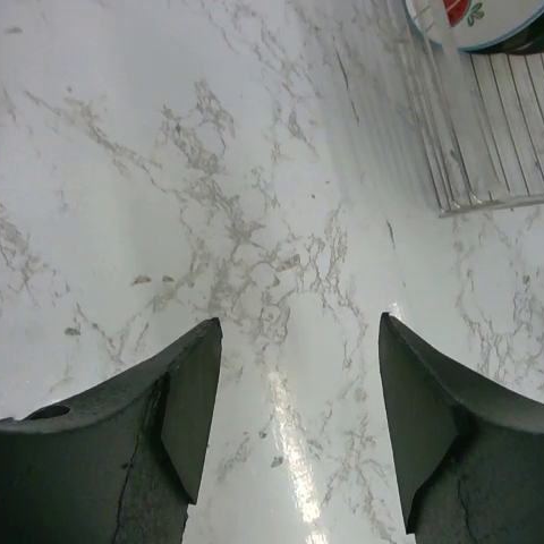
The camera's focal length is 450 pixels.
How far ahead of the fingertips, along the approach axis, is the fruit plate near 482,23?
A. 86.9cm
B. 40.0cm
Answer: B.
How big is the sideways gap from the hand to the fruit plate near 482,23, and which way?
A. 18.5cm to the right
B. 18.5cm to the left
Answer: A.
